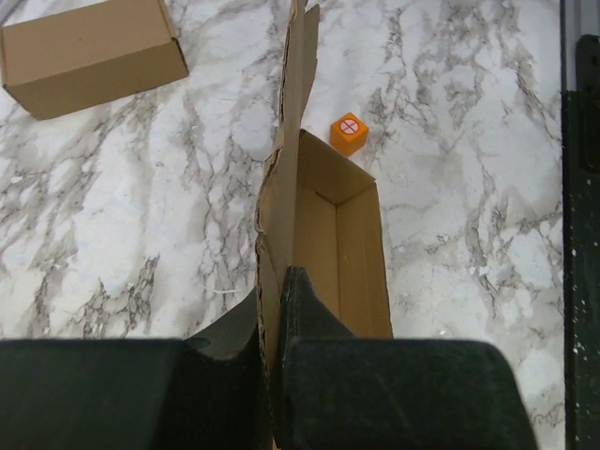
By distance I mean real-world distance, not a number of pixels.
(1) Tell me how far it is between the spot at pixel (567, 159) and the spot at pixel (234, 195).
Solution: approximately 35.9 cm
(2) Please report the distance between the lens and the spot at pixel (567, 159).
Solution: approximately 39.3 cm
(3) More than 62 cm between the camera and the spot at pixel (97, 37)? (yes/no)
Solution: no
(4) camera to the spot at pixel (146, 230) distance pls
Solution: approximately 36.2 cm
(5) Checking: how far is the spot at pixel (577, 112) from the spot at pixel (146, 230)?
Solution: approximately 48.7 cm
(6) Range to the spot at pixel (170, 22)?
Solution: approximately 40.2 cm
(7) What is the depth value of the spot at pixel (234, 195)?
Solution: approximately 37.6 cm
